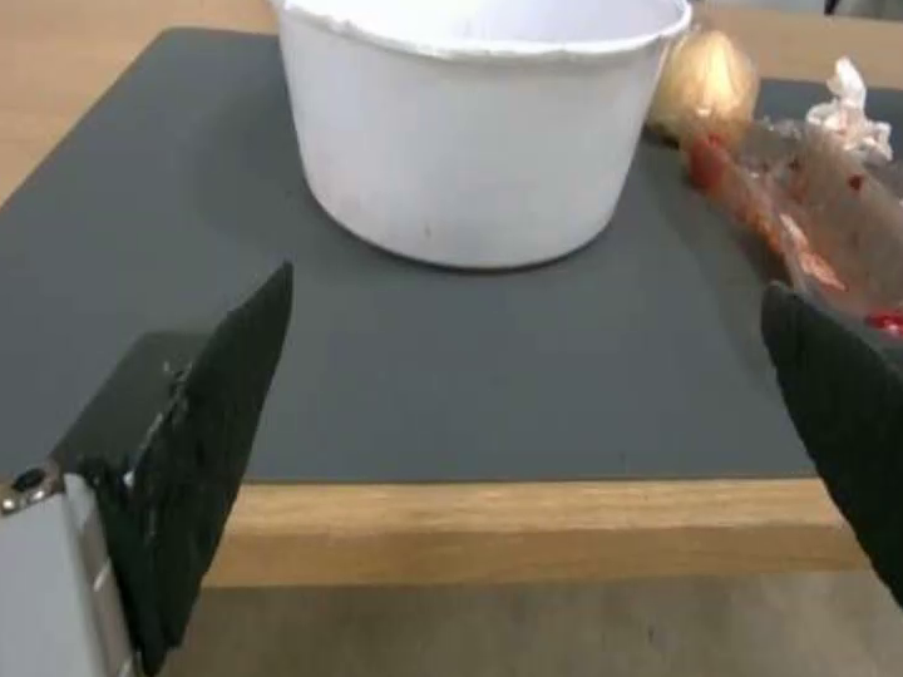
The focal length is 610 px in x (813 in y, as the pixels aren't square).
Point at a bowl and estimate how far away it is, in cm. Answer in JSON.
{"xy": [473, 87], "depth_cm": 26.3}
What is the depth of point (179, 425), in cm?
8.6
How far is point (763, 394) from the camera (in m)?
0.27
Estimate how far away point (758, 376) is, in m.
0.28
